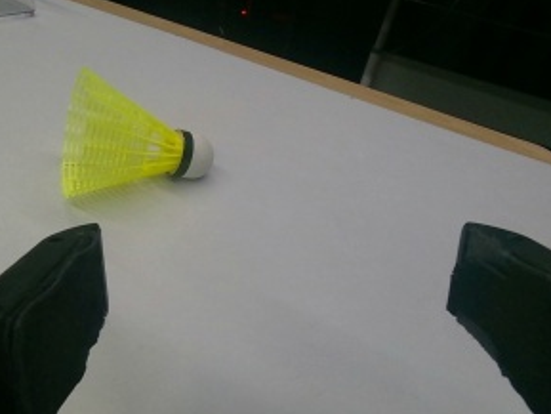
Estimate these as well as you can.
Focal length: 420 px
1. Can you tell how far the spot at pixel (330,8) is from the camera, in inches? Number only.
62
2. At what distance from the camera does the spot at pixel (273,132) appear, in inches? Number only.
12
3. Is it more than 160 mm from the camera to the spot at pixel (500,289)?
no
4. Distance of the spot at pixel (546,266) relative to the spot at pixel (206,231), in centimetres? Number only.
16
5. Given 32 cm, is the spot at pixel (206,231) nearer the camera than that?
yes
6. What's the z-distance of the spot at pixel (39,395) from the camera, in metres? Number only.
0.06
